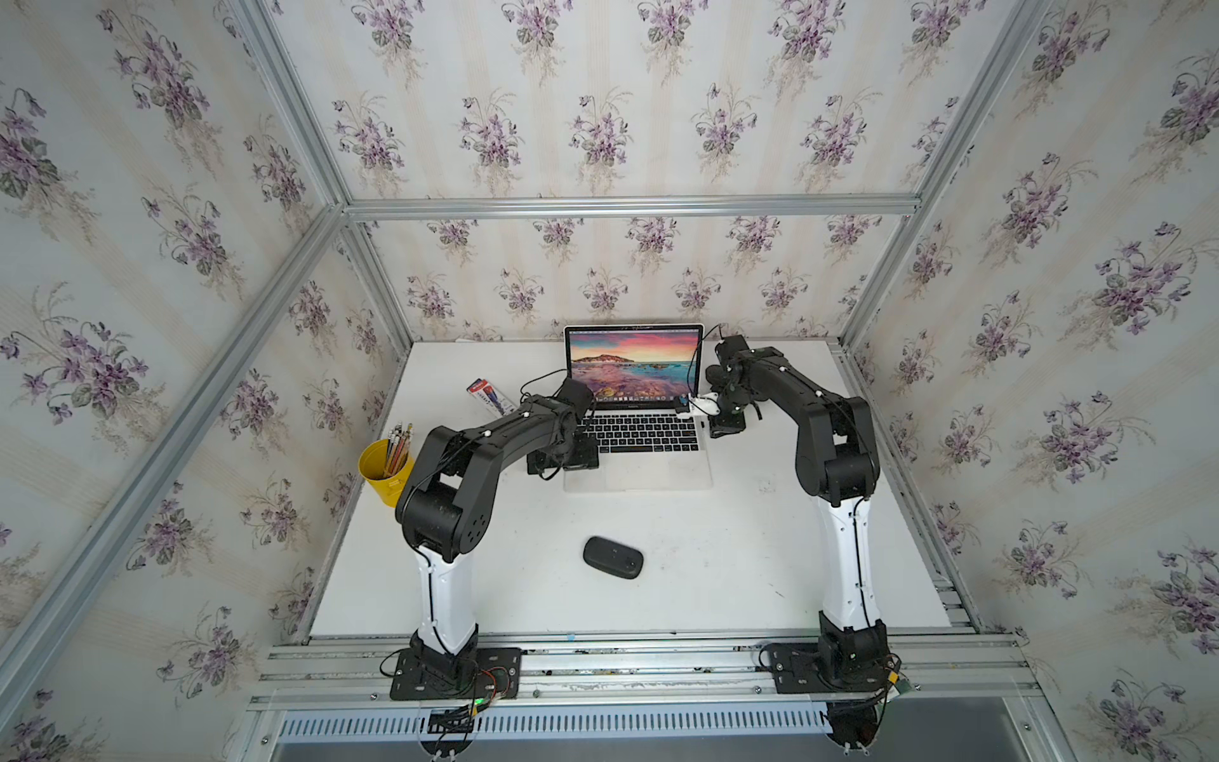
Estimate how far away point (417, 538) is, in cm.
54.3
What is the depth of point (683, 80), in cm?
82.2
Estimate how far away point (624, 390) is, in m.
1.058
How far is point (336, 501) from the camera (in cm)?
96.4
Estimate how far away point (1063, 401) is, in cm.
72.4
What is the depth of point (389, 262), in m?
1.100
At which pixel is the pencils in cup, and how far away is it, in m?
(399, 444), 0.840 m
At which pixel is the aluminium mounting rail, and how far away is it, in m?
(289, 677), 0.753 m
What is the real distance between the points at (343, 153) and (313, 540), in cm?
74.4
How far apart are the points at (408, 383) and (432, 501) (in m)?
0.699
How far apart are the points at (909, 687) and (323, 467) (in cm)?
111.6
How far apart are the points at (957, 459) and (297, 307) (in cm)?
130.5
